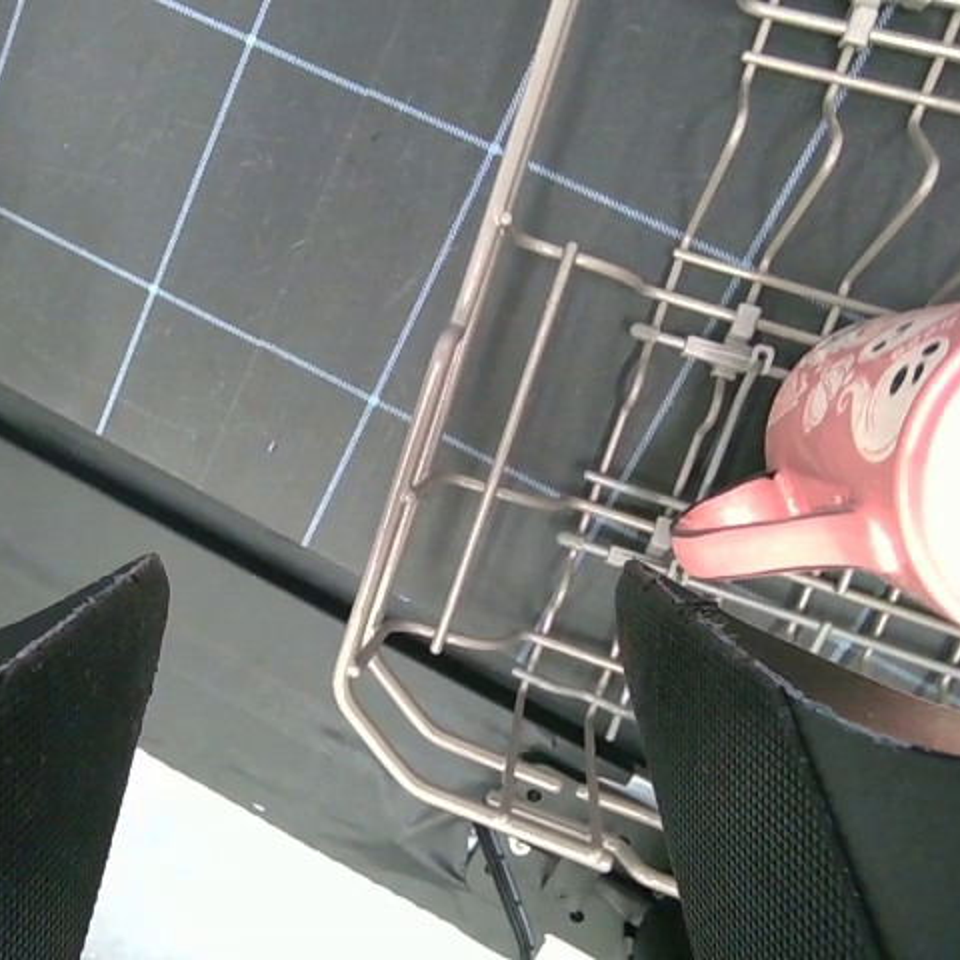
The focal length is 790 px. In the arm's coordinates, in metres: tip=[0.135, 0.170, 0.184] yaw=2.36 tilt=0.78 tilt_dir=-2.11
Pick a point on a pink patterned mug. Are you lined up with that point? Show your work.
Pink patterned mug: pixel (941, 483)
Spot straight below the gripper: (480, 486)
Error right in the picture ≈ 0.111 m
Error up in the picture ≈ 0.016 m
Picture right, in the arm's axes = (cos(yaw), sin(yaw)) = (cos(2.36), sin(2.36)) = (-0.710, 0.704)
Picture up, in the arm's axes = (-sin(yaw), cos(yaw)) = (-0.704, -0.710)
Move = error right × picture right + error up × picture up = 0.111 × (-0.710, 0.704) + 0.016 × (-0.704, -0.710) = (-0.090, 0.067) m
Target = tip + move = (0.135, 0.170) + (-0.090, 0.067) = (0.045, 0.237) m
Length of the move = √((-0.090)² + 0.067²) = 0.112 m
Lined up (within 0.02 m)? 0.112 ≥ 0.02, so no
